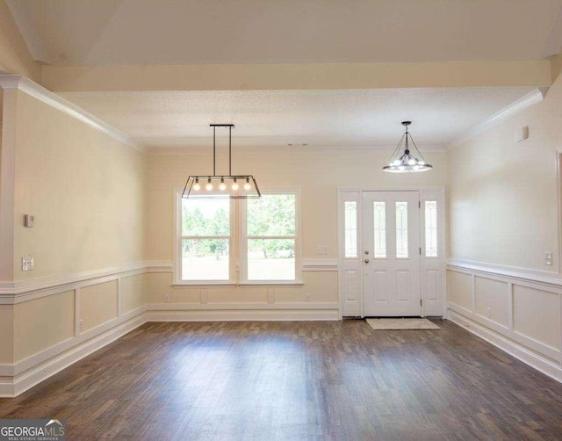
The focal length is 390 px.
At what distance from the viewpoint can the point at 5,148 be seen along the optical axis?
3.41 meters

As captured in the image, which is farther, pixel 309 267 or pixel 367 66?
pixel 309 267

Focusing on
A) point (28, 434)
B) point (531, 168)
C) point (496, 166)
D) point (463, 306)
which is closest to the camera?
point (28, 434)

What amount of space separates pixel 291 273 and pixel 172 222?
2145 mm

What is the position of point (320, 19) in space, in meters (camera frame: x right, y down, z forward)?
(0.35, -1.75, 3.41)

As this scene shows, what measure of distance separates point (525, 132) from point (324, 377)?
332 cm

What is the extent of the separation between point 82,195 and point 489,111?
190 inches

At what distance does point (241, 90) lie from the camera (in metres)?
3.80

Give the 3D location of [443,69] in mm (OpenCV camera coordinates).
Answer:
(1560, -1442, 3742)

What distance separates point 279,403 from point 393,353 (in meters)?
1.89

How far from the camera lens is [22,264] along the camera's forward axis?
138 inches

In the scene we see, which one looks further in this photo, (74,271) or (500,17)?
(74,271)

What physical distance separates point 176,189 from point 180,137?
102 centimetres

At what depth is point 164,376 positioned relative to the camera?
387 centimetres

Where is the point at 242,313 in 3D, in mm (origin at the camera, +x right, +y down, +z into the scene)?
(-622, 1510, 6367)

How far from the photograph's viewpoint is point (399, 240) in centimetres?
642

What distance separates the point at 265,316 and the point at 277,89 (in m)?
3.83

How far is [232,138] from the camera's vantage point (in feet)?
19.1

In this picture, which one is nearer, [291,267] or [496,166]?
[496,166]

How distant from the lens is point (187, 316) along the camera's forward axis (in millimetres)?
6375

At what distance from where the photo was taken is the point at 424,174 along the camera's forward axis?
643cm

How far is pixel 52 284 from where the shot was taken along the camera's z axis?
3908mm

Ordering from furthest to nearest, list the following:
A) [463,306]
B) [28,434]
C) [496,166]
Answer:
[463,306] → [496,166] → [28,434]
